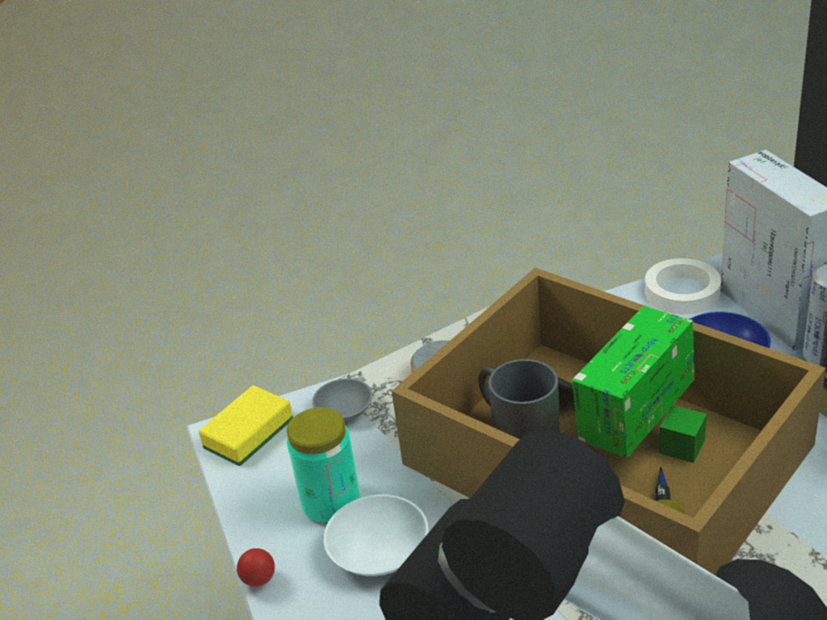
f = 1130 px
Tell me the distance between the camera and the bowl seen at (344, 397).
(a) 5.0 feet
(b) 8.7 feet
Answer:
a
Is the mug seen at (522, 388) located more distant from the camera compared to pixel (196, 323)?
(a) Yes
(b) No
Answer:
b
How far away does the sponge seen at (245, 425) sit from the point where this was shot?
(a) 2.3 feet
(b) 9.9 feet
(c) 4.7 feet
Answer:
c
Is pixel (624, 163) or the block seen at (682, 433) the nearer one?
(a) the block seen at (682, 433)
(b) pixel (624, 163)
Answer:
a
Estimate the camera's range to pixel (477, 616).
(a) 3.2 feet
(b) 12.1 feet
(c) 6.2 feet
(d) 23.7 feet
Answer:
a
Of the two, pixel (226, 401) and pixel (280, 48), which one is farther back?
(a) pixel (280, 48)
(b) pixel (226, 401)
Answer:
a
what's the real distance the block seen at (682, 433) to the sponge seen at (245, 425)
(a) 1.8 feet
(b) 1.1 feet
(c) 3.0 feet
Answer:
a
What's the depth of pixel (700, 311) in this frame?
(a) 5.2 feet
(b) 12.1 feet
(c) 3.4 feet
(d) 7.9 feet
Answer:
a
